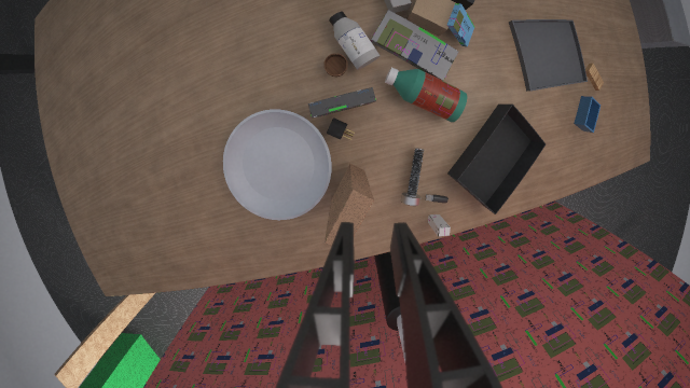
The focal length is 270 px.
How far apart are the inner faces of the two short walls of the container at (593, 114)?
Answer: 69 mm
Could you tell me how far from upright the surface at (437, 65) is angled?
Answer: 90 deg
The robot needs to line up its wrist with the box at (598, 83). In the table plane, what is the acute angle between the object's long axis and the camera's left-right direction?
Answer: 40 deg
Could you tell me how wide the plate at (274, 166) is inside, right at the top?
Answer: 200 mm
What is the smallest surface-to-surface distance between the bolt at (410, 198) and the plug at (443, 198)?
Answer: 15 mm
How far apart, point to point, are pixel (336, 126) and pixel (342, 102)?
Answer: 115 mm
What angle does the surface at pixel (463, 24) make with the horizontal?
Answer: 45 deg
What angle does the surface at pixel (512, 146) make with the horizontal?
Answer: 0 deg
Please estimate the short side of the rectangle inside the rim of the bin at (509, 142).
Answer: 116 mm
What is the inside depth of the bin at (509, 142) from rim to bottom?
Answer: 52 mm
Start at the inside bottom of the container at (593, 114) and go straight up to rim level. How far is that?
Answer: 35 mm
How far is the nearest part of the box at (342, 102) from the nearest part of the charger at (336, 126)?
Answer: 8 mm
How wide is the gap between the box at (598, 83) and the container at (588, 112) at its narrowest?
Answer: 45 mm
